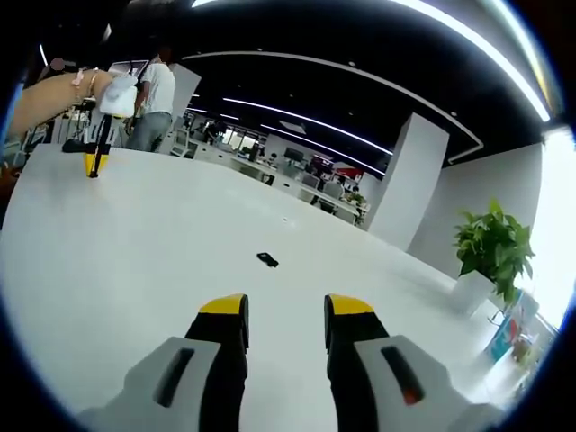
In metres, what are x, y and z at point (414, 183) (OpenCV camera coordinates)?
(1.667, -0.423, 2.072)

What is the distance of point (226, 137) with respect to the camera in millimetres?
4441

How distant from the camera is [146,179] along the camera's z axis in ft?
1.136

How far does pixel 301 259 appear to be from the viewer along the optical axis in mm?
318

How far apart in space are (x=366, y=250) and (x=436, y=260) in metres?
2.336

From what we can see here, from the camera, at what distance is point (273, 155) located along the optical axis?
14.469 ft

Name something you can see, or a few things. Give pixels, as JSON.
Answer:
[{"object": "bare forearm", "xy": [49, 94]}, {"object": "person", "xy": [151, 103]}]

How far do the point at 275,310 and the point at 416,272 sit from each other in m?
0.643

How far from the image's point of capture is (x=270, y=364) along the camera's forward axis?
110mm

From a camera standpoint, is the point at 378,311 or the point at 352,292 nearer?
the point at 378,311

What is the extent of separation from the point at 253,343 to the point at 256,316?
0.107 feet

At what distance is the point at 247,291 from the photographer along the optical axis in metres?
0.187

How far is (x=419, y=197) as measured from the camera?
6.783 ft

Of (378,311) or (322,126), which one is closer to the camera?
(378,311)

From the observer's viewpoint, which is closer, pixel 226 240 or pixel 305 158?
pixel 226 240

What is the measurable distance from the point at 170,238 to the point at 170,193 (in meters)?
0.187

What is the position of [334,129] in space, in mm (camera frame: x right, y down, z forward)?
(1053, -1951, 3895)

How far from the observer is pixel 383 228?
2292 millimetres
